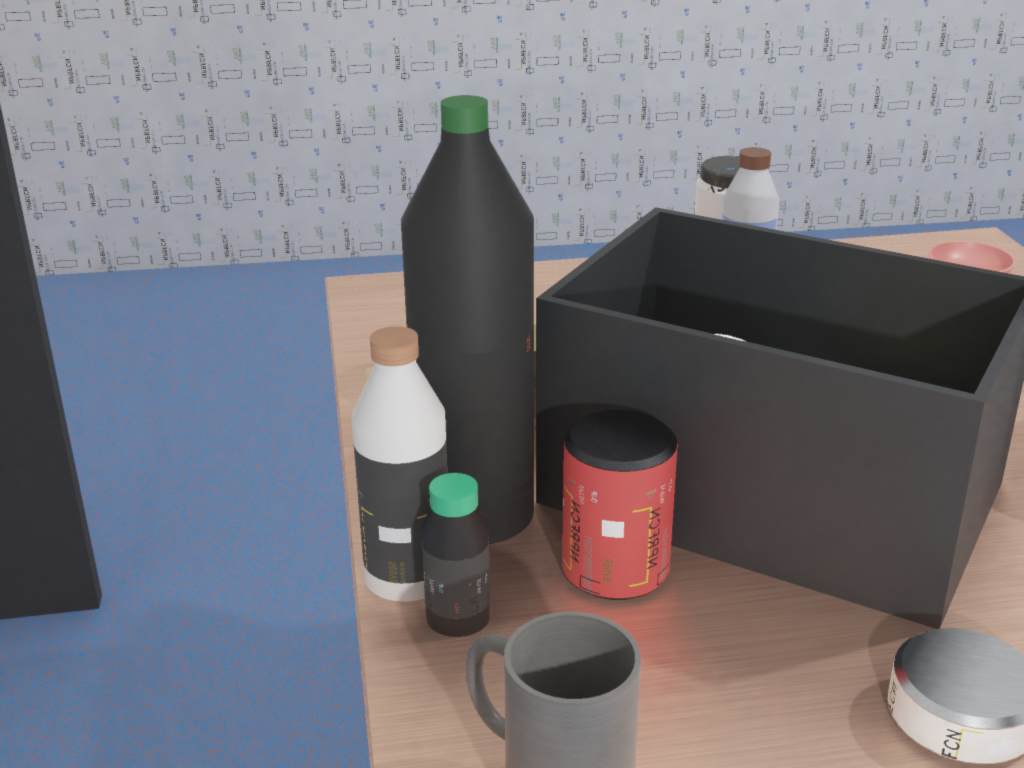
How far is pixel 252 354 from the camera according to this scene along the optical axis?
2854 millimetres

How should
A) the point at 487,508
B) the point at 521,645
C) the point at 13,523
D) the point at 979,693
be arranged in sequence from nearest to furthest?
the point at 521,645
the point at 979,693
the point at 487,508
the point at 13,523

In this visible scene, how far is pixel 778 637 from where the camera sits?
813mm

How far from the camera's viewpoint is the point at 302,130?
3.16 metres

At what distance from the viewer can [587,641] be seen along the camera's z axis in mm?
682

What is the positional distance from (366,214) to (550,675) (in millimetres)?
2697

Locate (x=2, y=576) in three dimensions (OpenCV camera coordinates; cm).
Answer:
(-80.9, 30.6, 199.9)

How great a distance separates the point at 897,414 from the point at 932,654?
14.4 centimetres

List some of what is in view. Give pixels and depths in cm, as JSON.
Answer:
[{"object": "bottle", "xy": [456, 558], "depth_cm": 78.6}, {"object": "can", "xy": [618, 503], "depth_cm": 80.6}]

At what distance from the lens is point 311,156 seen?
319.8 cm

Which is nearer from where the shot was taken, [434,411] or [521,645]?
[521,645]

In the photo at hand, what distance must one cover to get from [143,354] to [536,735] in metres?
2.39

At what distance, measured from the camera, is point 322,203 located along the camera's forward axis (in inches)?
128.41

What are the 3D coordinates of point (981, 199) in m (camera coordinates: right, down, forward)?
(1.308, -0.514, 3.507)

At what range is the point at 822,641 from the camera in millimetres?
810

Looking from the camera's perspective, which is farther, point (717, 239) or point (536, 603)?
point (717, 239)

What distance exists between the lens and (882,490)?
796 mm

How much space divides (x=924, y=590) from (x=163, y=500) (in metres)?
1.78
